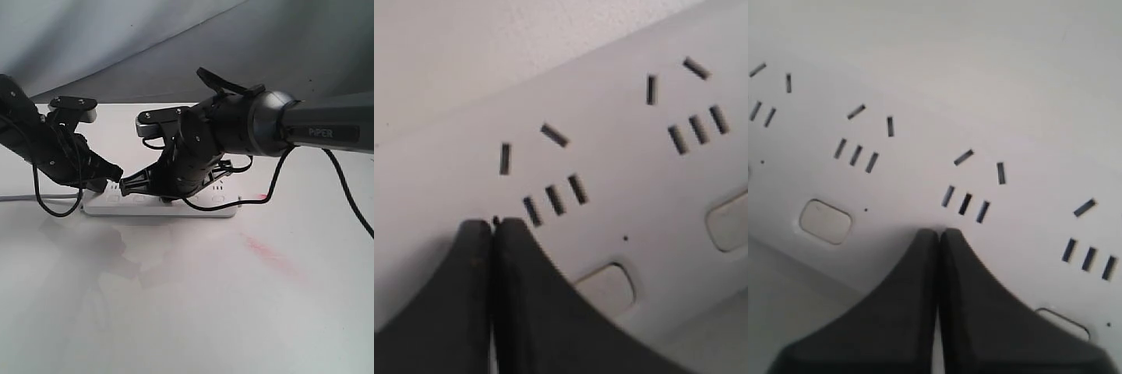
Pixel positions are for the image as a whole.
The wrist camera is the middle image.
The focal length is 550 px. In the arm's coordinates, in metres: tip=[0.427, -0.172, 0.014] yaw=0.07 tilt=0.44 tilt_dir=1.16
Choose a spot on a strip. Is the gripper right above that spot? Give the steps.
Strip: pixel (433, 174)
Spot straight below the gripper: (462, 252)
Offset right in the image ≈ -0.011 m
Offset up in the image ≈ 0.023 m
Image right, in the arm's axes = (cos(yaw), sin(yaw)) = (cos(0.07), sin(0.07)) = (0.998, 0.070)
Image up, in the arm's axes = (-sin(yaw), cos(yaw)) = (-0.070, 0.998)
Move = offset right · image right + offset up · image up = -0.011 · (0.998, 0.070) + 0.023 · (-0.070, 0.998) = (-0.013, 0.022) m
Goal = tip + move = (0.427, -0.172) + (-0.013, 0.022) = (0.414, -0.150) m
Length of the move = √((-0.013)² + 0.022²) = 0.026 m
Lined up (within 0.02 m)? 0.026 ≥ 0.02, so no
